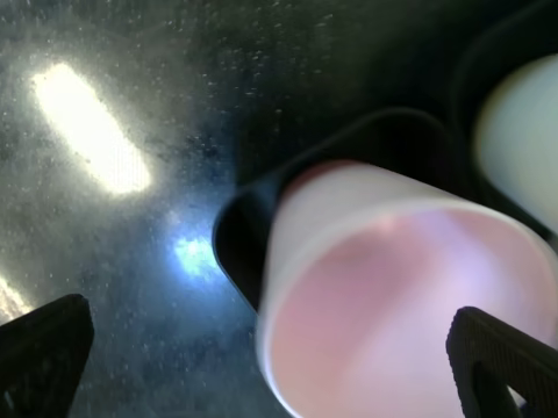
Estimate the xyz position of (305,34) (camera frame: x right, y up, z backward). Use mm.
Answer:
(10, 71, -154)

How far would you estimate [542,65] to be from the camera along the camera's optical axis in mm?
147

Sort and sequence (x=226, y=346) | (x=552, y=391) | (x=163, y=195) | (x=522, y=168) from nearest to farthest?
(x=552, y=391)
(x=522, y=168)
(x=163, y=195)
(x=226, y=346)

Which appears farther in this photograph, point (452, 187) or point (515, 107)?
point (452, 187)

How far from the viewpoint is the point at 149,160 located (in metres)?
0.161

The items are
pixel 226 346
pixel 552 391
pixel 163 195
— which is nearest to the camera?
pixel 552 391

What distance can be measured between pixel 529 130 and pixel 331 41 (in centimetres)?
8.0

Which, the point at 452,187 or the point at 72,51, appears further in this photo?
the point at 452,187

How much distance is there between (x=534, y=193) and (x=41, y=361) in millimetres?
153

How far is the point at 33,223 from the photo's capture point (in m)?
0.162

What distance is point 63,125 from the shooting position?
152 millimetres

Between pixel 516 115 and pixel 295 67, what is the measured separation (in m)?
0.084

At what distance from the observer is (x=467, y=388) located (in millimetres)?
93

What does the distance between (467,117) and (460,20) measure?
0.132 ft

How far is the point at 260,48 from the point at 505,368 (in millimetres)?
134

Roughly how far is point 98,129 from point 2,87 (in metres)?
0.040

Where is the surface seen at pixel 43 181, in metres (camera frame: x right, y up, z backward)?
(-0.103, 0.012, -0.157)

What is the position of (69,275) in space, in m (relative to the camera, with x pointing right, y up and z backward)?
(-0.100, -0.032, -0.172)

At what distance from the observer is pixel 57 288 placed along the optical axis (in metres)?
0.173

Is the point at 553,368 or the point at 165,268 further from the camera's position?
the point at 165,268

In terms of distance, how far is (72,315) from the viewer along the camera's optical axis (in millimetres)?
88

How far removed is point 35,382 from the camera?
0.241 ft

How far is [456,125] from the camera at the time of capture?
17.5 cm
